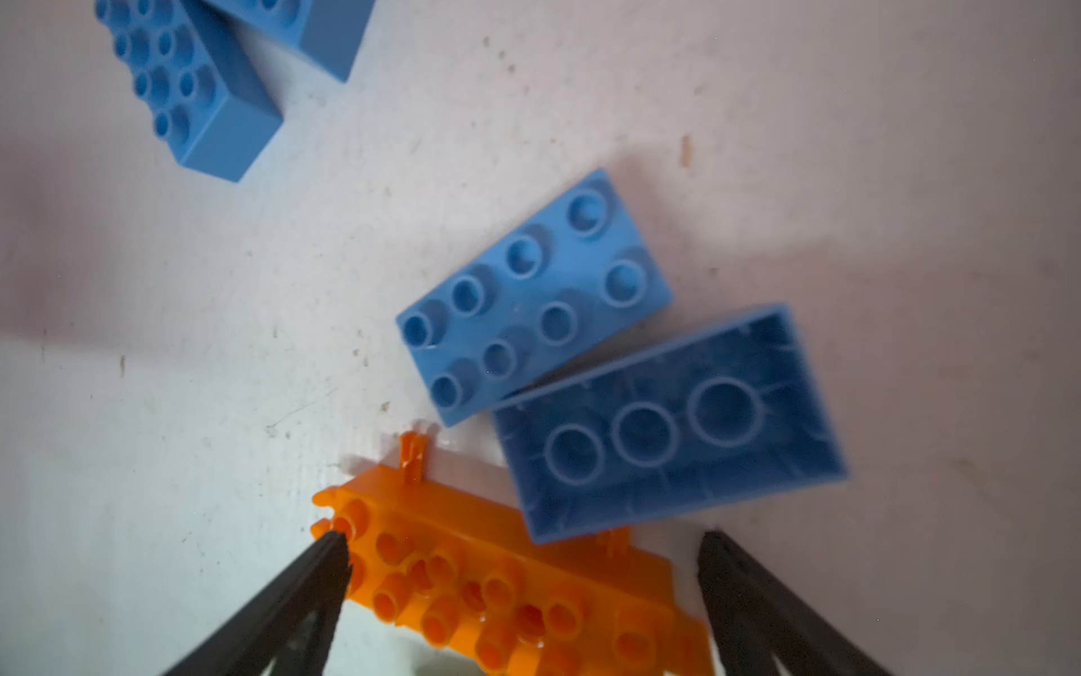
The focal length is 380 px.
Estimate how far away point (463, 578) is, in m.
0.10
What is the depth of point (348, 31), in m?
0.12
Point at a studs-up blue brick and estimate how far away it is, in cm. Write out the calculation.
Pixel: (568, 280)
Edges: (415, 362), (639, 234)
Apparent size = √((639 - 415)² + (362 - 234)²) = 258 px
Physical size ≈ 6.4 cm
Distance = focal length · physical size / apparent size = 380 · 6.4 / 258 = 9.4 cm
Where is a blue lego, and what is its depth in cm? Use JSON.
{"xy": [215, 116], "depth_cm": 12.1}
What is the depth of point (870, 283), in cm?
8.6
